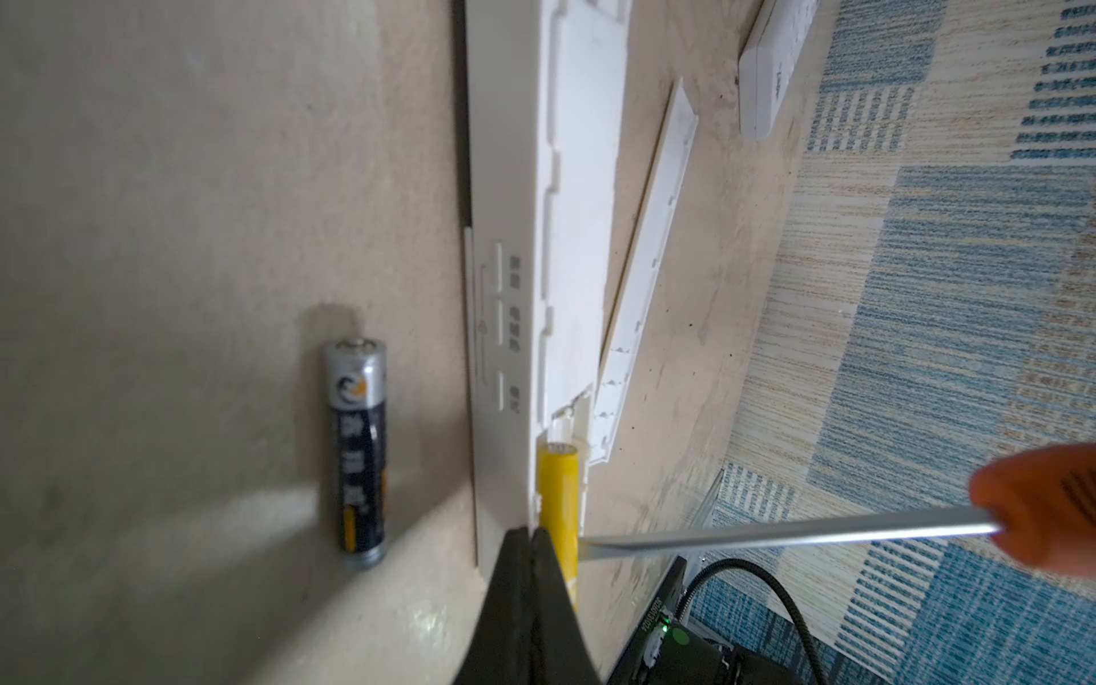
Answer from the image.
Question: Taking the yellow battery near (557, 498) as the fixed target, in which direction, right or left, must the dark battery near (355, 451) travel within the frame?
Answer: Right

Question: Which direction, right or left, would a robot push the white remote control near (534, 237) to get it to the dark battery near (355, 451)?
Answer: Left

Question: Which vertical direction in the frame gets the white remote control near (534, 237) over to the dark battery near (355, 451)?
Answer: Down

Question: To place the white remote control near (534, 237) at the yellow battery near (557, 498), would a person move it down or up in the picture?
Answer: Down

